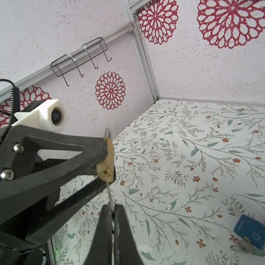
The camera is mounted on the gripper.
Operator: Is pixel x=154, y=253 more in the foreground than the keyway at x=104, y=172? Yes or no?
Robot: no
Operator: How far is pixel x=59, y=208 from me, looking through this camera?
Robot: 10.9cm from the camera.
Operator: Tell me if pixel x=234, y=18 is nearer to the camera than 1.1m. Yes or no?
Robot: yes
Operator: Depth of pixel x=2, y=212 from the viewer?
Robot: Depth: 7.7cm.
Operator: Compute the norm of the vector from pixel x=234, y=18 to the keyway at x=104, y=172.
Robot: Estimated: 59.6cm.
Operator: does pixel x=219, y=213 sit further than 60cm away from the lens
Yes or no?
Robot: no
